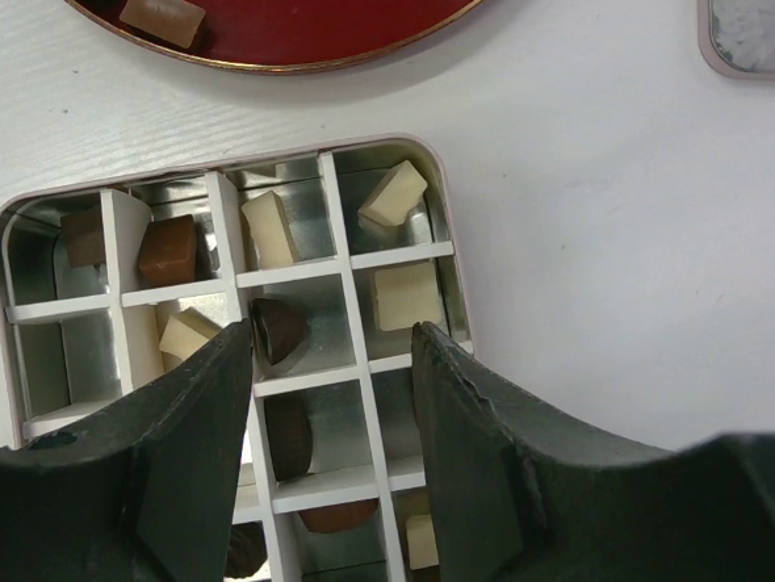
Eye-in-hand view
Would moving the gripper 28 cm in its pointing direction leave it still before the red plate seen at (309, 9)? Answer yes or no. No
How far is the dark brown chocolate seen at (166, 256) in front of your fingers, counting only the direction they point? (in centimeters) Roughly 7.2 cm
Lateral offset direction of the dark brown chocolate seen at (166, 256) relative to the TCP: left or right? Left
